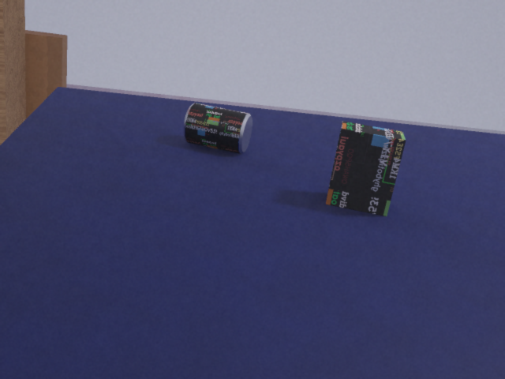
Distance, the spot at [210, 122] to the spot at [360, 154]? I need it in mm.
297 mm
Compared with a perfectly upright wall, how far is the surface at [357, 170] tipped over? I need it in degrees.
0 deg
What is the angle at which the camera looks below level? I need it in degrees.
21 deg
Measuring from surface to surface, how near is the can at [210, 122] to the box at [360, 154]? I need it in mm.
185 mm
